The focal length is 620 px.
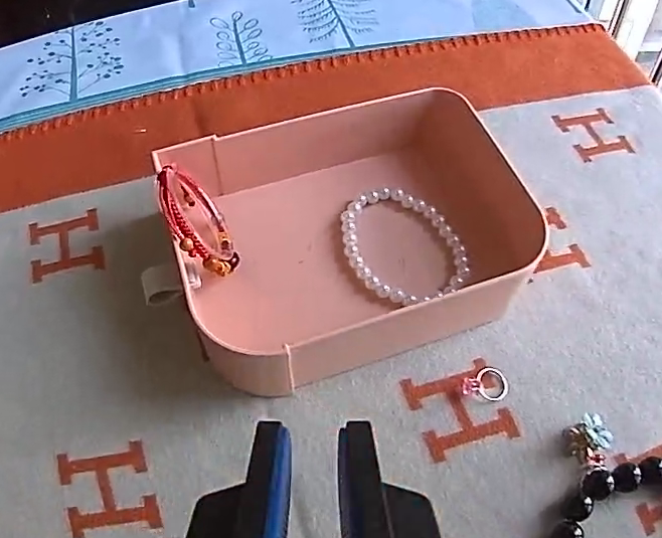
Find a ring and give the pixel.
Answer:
(488, 385)

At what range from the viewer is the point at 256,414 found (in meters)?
0.29

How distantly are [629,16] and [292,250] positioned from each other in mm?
810

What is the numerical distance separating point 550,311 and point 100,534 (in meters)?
0.26

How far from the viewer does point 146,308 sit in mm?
320

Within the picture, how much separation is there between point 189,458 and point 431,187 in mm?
204

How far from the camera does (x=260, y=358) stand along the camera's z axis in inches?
10.07

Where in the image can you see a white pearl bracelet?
(399, 300)

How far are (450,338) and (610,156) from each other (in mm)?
184

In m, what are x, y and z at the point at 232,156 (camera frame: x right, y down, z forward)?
(-0.054, -0.062, 0.335)

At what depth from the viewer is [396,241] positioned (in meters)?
0.34

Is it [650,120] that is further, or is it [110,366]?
[650,120]

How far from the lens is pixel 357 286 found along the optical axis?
1.072ft

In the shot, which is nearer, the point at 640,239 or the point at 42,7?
the point at 640,239

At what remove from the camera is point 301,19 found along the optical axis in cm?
46.1

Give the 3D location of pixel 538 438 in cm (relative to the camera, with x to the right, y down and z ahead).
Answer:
(10.1, 8.2, 28.3)

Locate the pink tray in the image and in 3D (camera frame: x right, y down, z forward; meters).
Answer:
(262, 368), at (-0.030, 0.043, 0.265)

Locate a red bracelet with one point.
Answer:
(176,207)

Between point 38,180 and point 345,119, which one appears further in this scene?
point 38,180

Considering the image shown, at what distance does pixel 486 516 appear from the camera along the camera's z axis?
26.3cm

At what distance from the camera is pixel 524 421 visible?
0.29 meters
